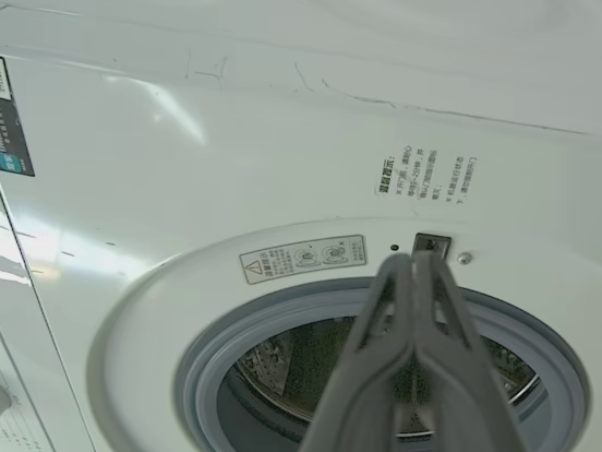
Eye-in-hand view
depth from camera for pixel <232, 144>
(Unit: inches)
11.2 inches
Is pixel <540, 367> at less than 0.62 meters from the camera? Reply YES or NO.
YES
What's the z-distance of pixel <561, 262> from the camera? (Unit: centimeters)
31.8 centimeters
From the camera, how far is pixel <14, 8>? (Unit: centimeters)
31.1 centimeters
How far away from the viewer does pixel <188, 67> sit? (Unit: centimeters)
27.3 centimeters
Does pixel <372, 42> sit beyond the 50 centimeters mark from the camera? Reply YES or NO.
NO
